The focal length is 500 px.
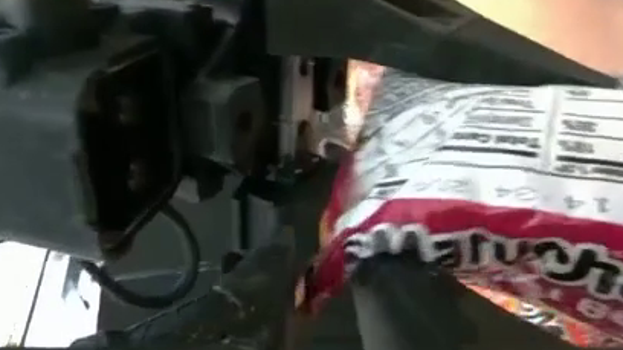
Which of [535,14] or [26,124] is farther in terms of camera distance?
[535,14]

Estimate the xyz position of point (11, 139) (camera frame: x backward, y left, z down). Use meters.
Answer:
(-0.108, 0.070, -0.008)

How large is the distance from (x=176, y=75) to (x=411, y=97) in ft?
0.220

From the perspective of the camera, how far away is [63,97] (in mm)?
104

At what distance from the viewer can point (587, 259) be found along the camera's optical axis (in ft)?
0.303

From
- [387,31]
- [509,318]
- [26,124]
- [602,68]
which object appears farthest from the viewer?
[602,68]

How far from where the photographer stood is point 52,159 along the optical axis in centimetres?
10.9

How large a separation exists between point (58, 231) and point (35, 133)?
0.087 ft

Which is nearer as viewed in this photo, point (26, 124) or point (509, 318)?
point (509, 318)

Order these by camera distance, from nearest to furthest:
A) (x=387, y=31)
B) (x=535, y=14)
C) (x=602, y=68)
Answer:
(x=387, y=31), (x=602, y=68), (x=535, y=14)

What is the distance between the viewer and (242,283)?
7.5 cm

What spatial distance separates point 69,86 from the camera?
106 mm

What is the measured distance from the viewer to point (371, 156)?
0.109m

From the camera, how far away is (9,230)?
122 mm

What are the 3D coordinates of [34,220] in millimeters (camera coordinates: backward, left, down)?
(-119, 70, 12)

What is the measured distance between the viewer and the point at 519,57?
122 mm

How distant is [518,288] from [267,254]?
0.160 ft

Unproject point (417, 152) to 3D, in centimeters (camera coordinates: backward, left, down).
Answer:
(-10.4, -2.2, -0.5)

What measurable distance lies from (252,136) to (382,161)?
5.6 cm

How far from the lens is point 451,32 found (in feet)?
0.408

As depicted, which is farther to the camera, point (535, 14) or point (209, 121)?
point (535, 14)

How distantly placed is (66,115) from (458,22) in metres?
0.100
